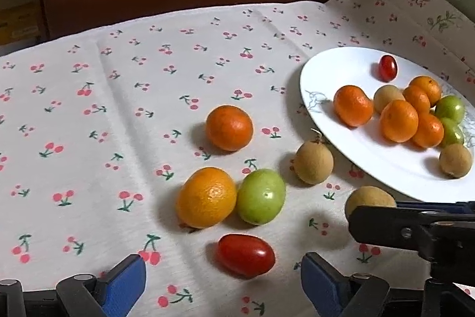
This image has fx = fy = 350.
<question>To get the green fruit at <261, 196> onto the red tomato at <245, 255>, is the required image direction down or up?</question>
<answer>Down.</answer>
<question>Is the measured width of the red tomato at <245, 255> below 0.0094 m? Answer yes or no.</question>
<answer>No.</answer>
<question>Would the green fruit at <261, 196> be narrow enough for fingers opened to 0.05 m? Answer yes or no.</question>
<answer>Yes.</answer>
